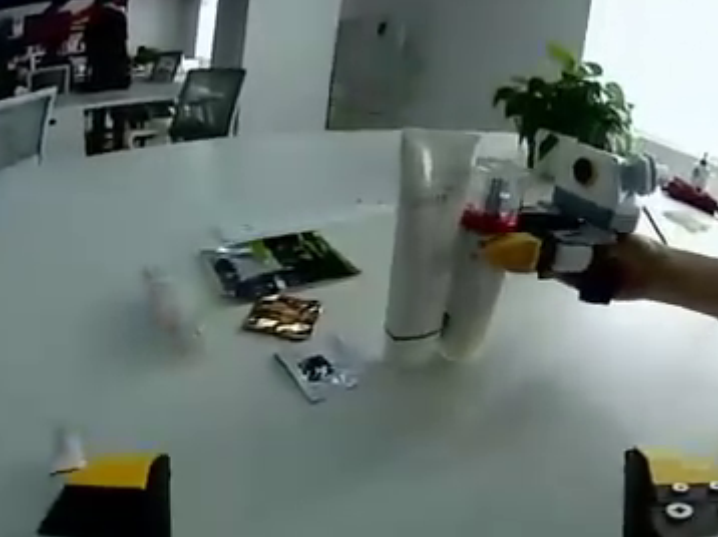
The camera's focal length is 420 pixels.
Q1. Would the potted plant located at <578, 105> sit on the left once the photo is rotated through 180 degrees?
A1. yes

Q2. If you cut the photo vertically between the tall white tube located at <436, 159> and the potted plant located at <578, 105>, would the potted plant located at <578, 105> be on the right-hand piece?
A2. yes

